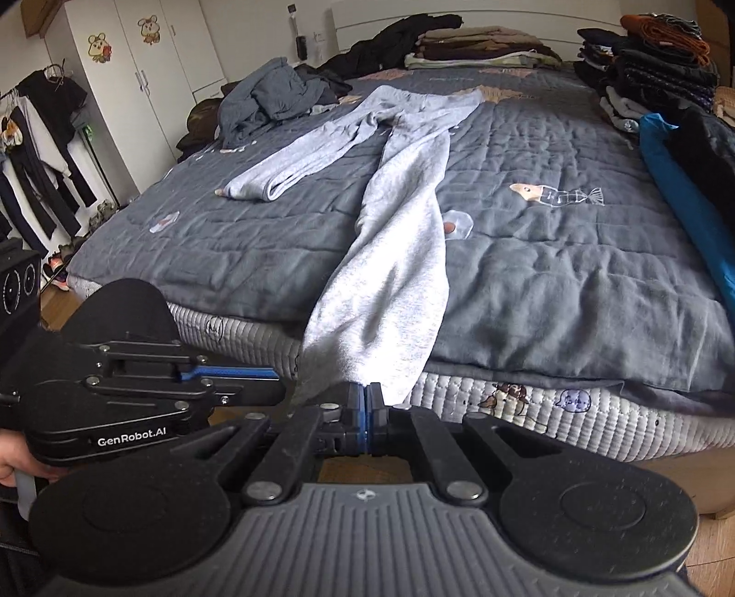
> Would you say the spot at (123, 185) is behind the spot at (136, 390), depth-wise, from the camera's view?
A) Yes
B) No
A
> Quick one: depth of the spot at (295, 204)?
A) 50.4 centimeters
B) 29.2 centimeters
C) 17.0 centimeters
A
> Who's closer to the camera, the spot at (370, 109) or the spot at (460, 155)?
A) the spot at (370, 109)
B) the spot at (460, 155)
B
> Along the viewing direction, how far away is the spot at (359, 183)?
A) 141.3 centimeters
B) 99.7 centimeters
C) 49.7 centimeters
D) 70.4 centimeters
C
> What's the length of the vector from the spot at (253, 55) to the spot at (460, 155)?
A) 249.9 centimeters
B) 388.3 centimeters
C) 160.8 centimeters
A
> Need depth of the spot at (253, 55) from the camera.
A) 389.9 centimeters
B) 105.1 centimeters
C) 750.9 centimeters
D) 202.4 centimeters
D
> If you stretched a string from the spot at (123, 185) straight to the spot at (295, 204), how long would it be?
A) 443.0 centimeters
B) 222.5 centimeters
B
